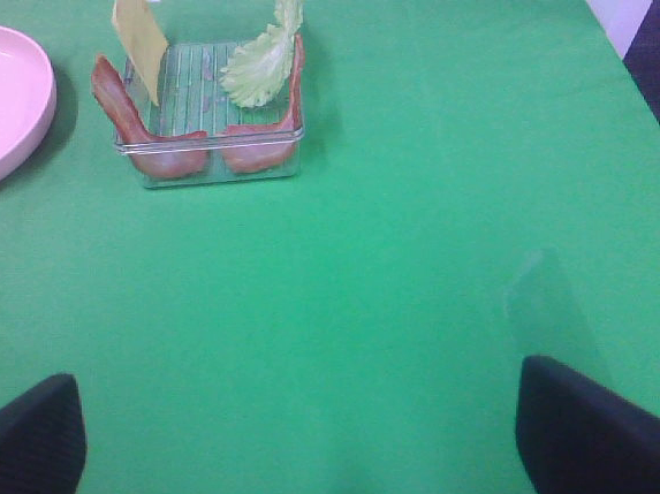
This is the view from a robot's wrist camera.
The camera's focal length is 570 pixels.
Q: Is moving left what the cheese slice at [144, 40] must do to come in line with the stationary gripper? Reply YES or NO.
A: NO
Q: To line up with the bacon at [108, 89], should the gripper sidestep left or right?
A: Left
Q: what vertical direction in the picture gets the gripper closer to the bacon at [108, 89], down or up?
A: Up
